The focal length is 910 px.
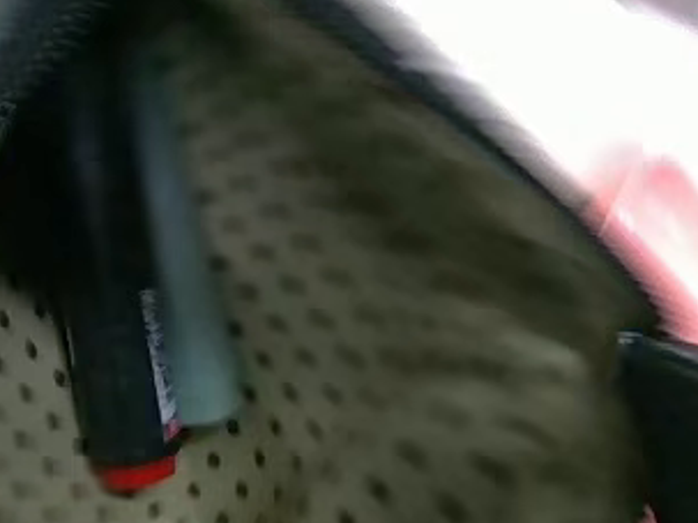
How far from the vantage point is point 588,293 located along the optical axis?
10.5cm

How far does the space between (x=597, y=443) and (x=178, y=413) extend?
0.081 metres

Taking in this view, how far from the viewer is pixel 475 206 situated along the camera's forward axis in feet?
0.341

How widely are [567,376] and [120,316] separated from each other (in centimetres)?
8.2

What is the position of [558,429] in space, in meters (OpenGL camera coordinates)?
(0.023, -0.019, -0.107)

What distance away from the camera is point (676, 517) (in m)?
0.094

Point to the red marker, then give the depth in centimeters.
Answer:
(111,353), 15.6 centimeters

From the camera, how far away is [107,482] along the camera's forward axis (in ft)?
0.520

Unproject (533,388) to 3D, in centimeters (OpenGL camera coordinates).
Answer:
(2.0, -1.4, -10.8)

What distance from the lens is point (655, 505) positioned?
0.096m

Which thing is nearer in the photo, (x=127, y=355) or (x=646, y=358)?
(x=646, y=358)

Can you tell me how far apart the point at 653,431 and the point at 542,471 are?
0.050 ft

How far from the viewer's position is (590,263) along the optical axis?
0.349ft

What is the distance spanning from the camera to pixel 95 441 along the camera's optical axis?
157 mm

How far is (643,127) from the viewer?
1.410 ft

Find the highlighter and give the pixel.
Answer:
[185,296]
